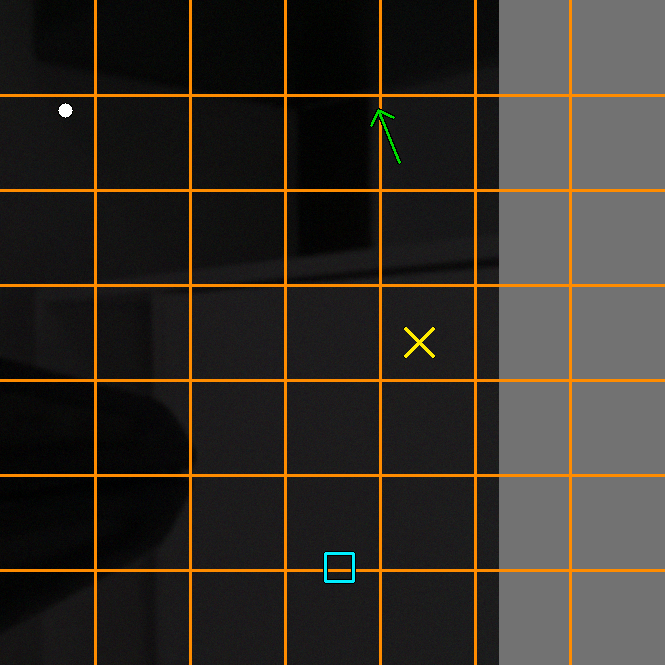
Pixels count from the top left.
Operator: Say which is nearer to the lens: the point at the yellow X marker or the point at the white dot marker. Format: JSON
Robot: {"answer": "point at the yellow X marker"}
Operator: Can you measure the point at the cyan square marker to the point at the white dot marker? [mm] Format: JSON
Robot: {"answer_mm": 349}
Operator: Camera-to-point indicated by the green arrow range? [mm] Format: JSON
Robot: {"answer_mm": 742}
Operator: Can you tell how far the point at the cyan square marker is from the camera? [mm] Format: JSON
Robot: {"answer_mm": 448}
